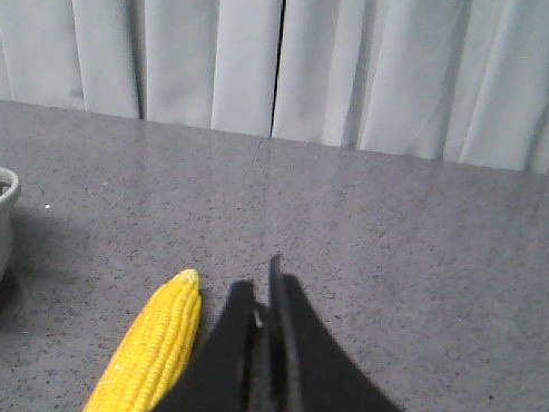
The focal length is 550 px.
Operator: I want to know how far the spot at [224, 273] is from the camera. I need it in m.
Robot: 0.516
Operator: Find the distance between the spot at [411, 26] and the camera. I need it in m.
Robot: 0.683
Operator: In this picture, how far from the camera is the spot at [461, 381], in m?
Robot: 0.434
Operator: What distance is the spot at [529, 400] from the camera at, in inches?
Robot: 16.8
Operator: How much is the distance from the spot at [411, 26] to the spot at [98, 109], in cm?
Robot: 46.0
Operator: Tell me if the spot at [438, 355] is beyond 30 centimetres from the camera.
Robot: yes
